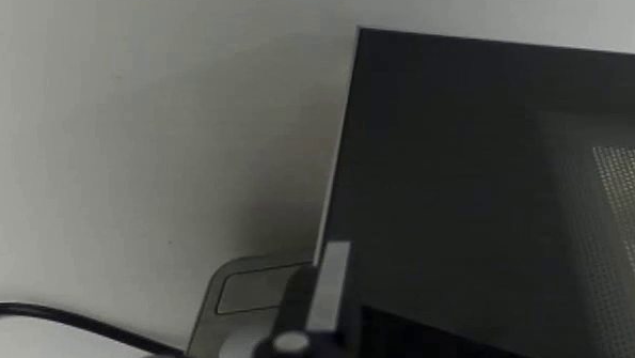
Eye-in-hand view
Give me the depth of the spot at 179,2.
About 31 centimetres.
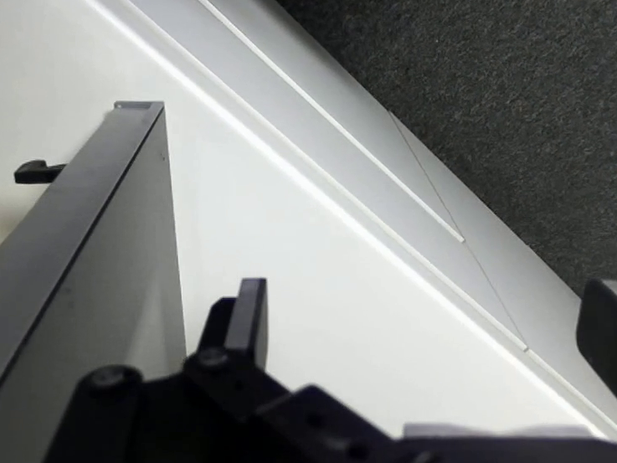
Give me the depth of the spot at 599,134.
About 131 centimetres.
